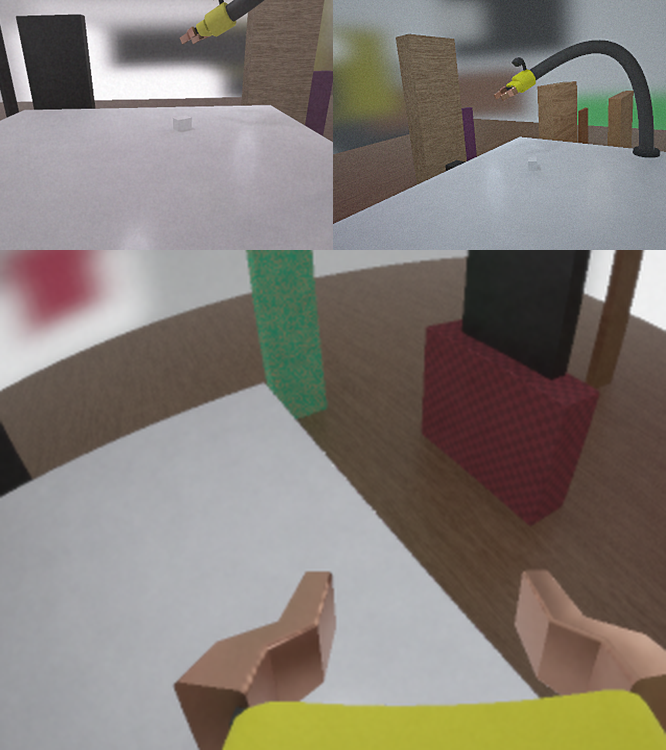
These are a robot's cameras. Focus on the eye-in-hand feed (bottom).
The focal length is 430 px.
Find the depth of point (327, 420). 2185 millimeters or so.
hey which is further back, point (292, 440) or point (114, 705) point (292, 440)
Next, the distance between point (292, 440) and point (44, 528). roughly 417 millimeters
